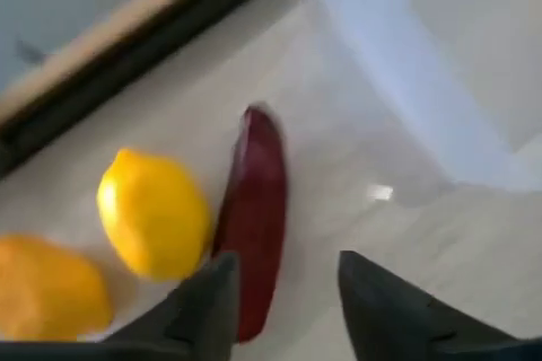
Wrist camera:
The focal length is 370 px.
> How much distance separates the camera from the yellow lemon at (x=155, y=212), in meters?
0.169 m
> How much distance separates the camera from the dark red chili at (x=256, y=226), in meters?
0.186 m
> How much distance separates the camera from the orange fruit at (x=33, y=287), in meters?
0.167 m
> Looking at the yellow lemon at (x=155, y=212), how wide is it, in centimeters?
5.9 cm
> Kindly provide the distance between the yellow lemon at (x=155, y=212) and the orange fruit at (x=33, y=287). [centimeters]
6.5 cm
